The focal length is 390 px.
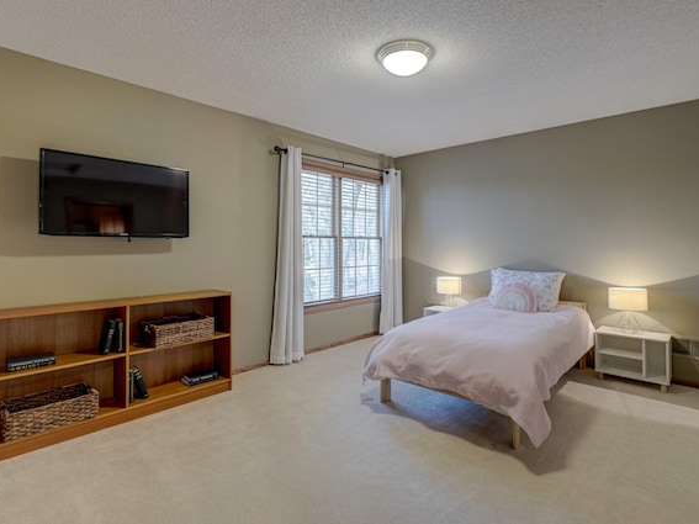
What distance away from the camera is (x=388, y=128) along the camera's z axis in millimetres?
4292

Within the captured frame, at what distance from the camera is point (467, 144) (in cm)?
498

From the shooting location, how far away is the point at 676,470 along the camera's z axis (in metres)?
2.19

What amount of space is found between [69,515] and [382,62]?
10.2 ft

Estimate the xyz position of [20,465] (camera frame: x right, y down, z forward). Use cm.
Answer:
(-191, 118, 225)

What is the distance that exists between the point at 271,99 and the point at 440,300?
3.34m

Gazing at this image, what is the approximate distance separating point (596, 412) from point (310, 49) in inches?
133

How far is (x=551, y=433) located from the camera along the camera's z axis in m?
2.62

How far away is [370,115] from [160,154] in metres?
1.97

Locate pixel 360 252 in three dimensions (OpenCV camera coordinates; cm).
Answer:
(15, -13, 522)

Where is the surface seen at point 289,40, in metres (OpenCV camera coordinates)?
(-0.38, -1.40, 2.45)

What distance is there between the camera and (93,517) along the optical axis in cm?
182

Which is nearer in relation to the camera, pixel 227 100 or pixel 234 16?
pixel 234 16

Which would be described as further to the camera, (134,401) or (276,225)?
(276,225)

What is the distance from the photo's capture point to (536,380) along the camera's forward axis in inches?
94.5

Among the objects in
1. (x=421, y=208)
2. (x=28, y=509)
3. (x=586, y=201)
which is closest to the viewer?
(x=28, y=509)

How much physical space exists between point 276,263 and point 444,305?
2387mm

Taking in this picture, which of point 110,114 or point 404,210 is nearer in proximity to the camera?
point 110,114

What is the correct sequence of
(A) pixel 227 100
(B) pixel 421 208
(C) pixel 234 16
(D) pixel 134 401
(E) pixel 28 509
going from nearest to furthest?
(E) pixel 28 509 → (C) pixel 234 16 → (D) pixel 134 401 → (A) pixel 227 100 → (B) pixel 421 208

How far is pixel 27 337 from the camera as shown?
8.61 ft

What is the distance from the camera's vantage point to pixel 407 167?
560 centimetres

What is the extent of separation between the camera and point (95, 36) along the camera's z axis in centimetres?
241

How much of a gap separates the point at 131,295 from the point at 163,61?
5.85ft
